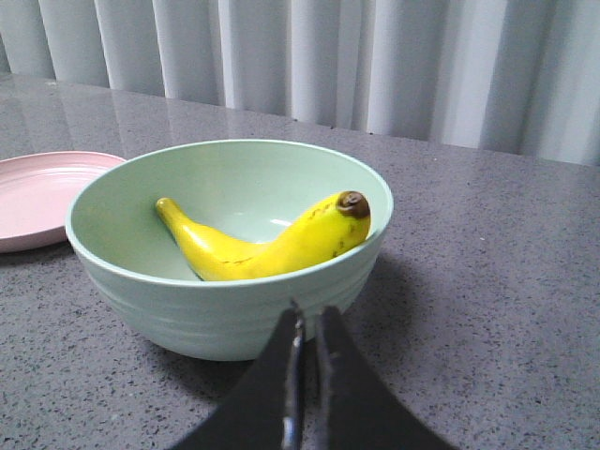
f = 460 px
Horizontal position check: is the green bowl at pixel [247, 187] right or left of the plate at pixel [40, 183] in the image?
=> Right
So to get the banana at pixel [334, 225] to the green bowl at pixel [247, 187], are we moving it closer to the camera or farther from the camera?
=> Farther
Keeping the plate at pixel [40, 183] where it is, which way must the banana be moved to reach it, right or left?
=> Left
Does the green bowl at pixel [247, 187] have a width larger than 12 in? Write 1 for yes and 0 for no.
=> 0
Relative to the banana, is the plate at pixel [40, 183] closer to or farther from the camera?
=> Farther
